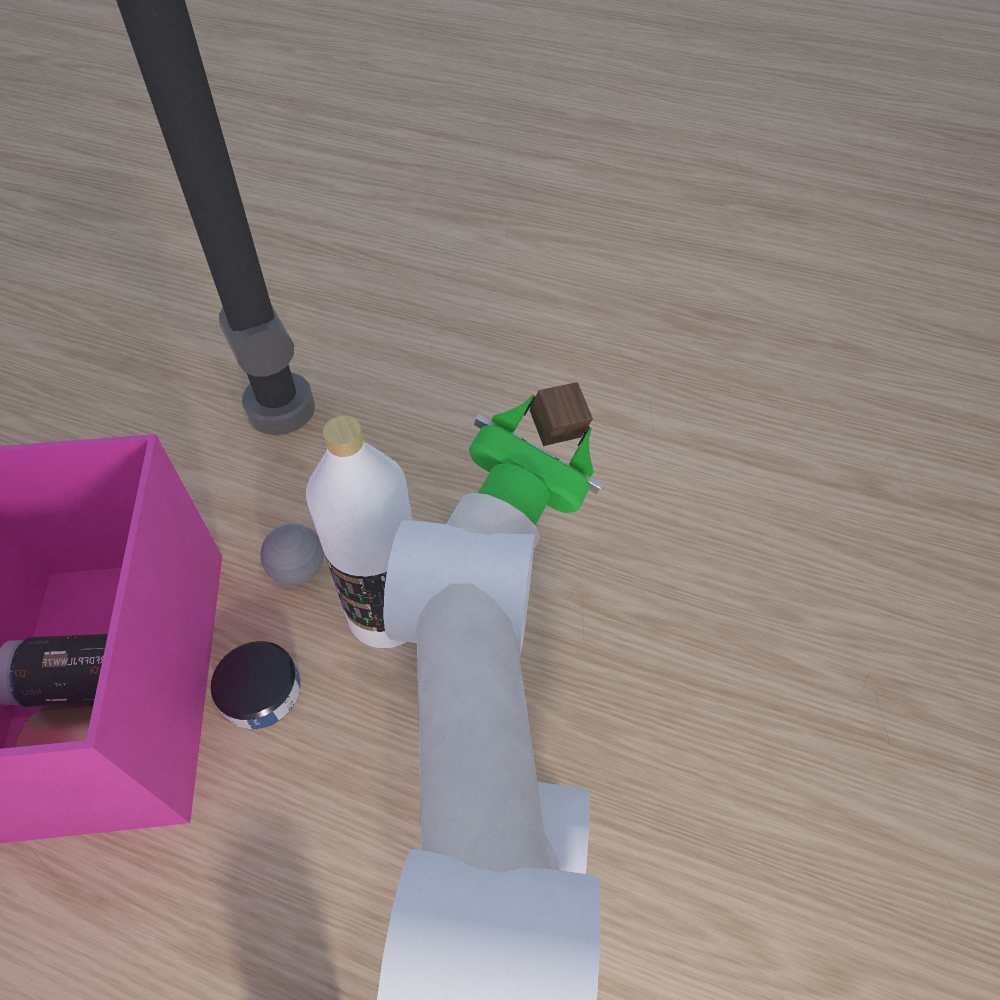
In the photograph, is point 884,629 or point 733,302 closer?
point 884,629

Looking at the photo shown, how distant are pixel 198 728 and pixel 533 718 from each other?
339 mm

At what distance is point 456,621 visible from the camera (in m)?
0.582

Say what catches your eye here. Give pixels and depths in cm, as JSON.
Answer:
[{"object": "bottle", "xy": [358, 523], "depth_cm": 66.2}, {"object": "ball", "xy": [292, 554], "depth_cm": 84.8}]

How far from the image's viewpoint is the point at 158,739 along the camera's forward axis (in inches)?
27.08

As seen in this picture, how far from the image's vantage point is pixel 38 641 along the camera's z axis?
0.752 m

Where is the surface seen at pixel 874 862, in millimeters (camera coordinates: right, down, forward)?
(348, 336, 728)

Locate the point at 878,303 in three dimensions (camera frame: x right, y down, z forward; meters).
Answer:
(0.571, -0.296, 1.183)

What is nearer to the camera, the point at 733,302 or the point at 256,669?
the point at 256,669

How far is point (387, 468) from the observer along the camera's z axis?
2.197ft

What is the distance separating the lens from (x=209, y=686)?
827mm

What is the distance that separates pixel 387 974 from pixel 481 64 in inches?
65.46

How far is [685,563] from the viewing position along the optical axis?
916 mm

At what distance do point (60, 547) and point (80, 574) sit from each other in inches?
2.03

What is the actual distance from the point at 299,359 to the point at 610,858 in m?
0.761

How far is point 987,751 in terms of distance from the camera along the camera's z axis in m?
0.788

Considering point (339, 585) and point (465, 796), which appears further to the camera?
point (339, 585)

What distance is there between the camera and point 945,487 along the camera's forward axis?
98.1 cm
